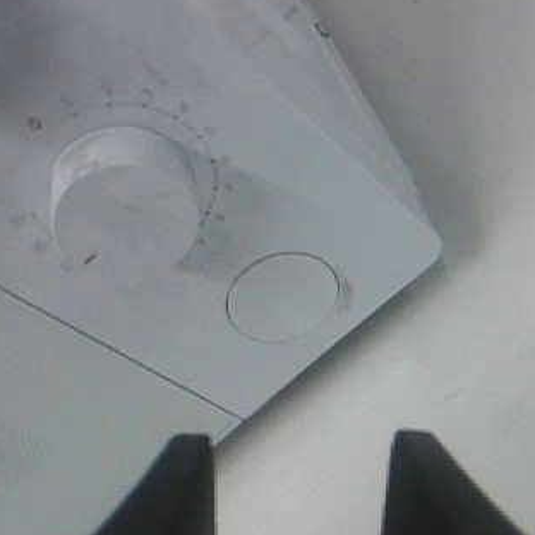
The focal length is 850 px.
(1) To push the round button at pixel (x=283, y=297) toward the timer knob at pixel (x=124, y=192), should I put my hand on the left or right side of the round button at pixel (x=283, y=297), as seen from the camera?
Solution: right
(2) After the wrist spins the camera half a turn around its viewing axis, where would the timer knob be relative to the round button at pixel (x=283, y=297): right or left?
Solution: right
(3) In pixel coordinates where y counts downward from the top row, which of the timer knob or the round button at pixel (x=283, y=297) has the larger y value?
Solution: the round button
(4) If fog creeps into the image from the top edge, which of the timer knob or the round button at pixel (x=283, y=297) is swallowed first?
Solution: the timer knob
